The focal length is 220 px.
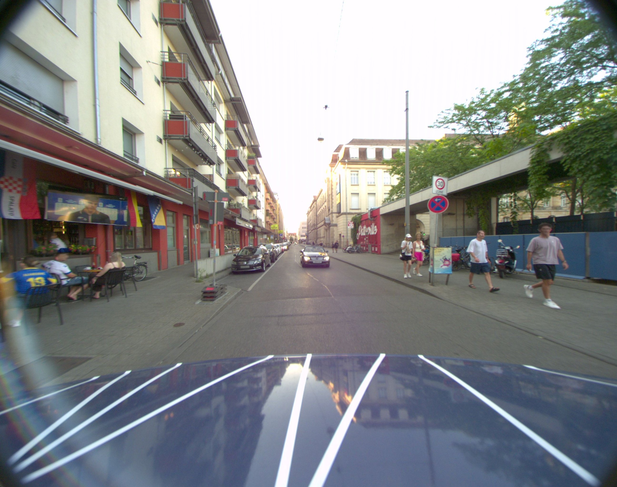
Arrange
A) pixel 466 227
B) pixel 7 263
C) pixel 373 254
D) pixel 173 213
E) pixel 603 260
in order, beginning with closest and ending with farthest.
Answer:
pixel 7 263
pixel 603 260
pixel 173 213
pixel 466 227
pixel 373 254

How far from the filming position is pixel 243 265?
11363mm

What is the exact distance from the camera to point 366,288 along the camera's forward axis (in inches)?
307

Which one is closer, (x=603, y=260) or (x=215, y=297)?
(x=215, y=297)

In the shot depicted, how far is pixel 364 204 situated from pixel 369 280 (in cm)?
3602

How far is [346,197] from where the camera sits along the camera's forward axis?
142ft

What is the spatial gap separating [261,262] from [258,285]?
9.87ft

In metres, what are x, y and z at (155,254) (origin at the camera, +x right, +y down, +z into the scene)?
(-7.24, 0.39, 10.15)

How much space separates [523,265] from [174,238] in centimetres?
1424

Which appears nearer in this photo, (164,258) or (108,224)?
(108,224)

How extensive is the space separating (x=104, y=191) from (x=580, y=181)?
1527 cm

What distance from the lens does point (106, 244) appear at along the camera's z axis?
7.28 metres

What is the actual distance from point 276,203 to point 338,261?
6295 cm

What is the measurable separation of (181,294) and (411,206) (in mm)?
16074

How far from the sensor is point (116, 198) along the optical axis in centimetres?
779

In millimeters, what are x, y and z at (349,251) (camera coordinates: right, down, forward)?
(5064, 755, 27813)

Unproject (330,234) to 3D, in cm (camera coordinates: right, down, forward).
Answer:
(477, -263, 4995)

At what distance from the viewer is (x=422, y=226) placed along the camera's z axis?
149 feet

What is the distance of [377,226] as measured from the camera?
78.0 ft

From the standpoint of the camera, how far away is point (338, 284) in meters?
8.44

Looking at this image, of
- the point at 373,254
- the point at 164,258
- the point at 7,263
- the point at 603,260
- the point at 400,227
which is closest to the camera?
the point at 7,263

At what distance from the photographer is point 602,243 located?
6.44m
